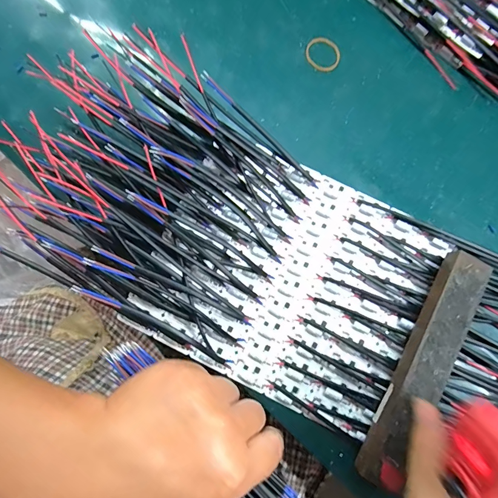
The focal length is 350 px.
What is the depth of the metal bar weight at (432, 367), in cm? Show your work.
Opposite edges: (473, 255), (374, 483)
Actual size ≈ 19.9 cm
Size in pixels = √((473 - 374)² + (483 - 255)²) = 249 px
Depth = focal length · actual size / size in pixels = 350 · 19.9 / 249 = 28.0 cm
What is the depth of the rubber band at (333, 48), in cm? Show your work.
Opposite edges: (304, 54), (340, 54)
Actual size ≈ 3.6 cm
Size in pixels = 340 - 304 = 36 px
Depth = focal length · actual size / size in pixels = 350 · 3.6 / 36 = 35.0 cm
